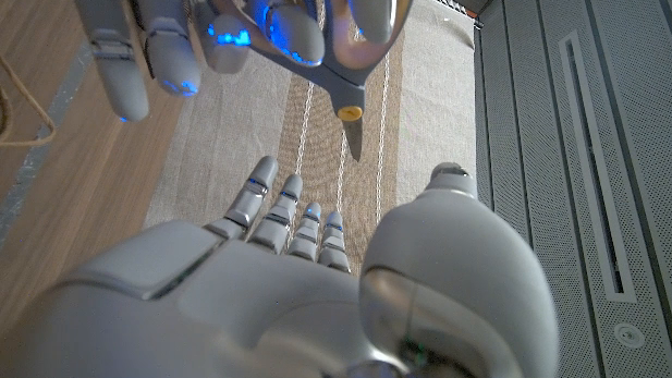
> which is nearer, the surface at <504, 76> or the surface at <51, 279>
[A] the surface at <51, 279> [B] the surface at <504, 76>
A
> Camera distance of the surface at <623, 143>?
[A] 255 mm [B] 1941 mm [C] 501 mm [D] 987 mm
D
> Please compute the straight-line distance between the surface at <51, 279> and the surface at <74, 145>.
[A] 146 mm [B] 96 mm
A
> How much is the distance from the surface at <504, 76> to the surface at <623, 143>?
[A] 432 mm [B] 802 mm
B
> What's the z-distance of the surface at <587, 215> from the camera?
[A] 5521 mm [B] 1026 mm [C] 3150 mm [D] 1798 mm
B
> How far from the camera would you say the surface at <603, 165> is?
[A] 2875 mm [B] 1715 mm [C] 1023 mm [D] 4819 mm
C
